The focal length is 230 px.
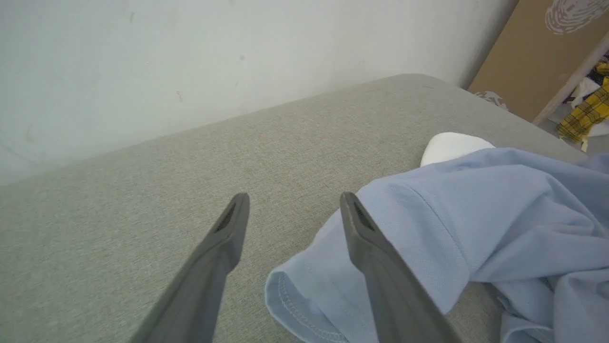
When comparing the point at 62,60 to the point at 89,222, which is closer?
the point at 89,222

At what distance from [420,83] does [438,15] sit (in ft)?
0.950

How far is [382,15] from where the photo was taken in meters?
0.536

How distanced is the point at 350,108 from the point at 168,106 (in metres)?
0.325

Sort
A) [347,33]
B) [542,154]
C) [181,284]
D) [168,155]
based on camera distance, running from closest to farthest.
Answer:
1. [181,284]
2. [168,155]
3. [542,154]
4. [347,33]

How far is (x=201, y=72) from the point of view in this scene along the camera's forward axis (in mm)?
415

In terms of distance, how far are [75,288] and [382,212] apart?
0.238 metres

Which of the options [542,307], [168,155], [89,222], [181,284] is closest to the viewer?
[181,284]

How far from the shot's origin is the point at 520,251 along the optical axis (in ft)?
0.515

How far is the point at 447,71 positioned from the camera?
0.857 metres

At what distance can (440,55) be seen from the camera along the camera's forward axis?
2.514 feet

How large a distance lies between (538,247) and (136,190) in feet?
1.149

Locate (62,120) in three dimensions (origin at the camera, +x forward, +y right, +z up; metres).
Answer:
(0.349, -0.372, 0.074)

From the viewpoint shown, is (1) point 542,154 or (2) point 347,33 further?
(2) point 347,33

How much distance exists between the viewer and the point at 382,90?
46.7 cm

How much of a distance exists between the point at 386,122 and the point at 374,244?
1.035 ft

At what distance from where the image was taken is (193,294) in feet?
0.201

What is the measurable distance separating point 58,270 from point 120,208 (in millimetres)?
66

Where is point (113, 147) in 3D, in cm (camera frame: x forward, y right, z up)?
(41.7, -34.0, 3.7)

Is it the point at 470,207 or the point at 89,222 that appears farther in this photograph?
the point at 89,222

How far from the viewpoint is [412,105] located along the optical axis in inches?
16.28

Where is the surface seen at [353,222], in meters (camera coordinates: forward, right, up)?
(0.085, 0.019, -0.020)

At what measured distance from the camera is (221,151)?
0.980ft
